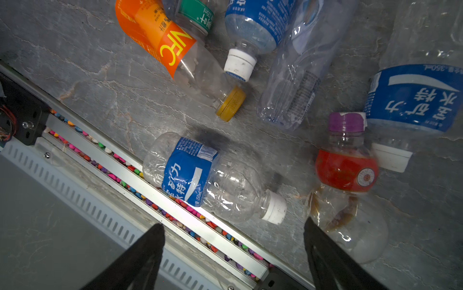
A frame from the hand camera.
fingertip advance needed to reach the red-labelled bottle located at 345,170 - 6 centimetres
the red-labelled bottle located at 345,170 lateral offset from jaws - 11 centimetres right
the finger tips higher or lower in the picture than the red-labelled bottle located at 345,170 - lower
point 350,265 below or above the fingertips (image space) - below
